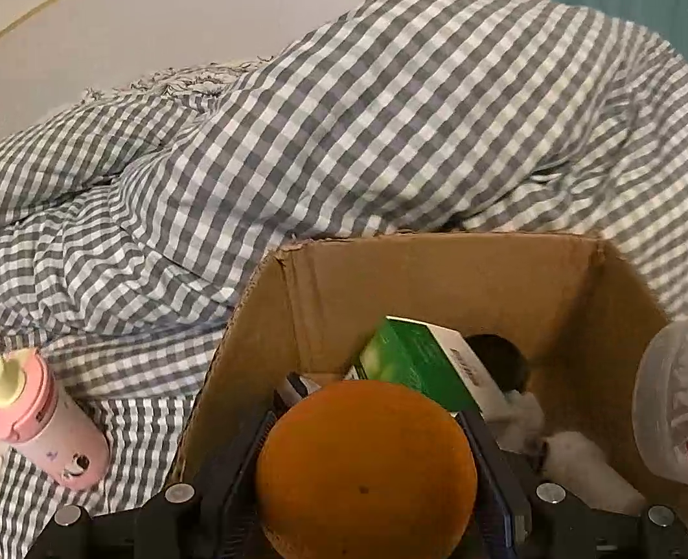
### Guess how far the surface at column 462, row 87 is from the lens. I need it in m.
0.247 m

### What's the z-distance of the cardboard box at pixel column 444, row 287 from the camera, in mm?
297 mm

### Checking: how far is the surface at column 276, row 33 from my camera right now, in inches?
35.9 in

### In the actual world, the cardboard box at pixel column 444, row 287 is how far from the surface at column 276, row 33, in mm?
943 mm

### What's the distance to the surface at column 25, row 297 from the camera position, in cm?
30.8 cm

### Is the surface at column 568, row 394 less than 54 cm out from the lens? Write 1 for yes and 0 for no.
1

